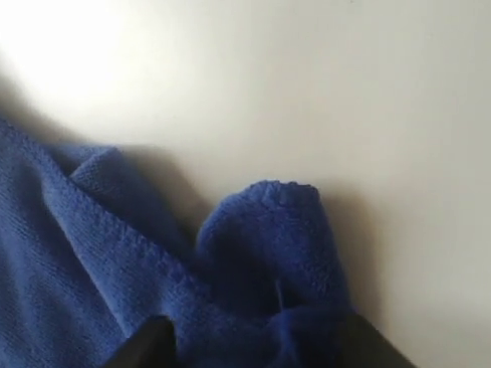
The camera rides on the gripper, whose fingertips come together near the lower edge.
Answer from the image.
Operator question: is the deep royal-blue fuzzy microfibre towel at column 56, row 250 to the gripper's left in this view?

Yes.

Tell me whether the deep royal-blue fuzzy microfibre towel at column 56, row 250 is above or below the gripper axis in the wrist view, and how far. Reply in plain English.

Shift 0.009 metres up to line up.

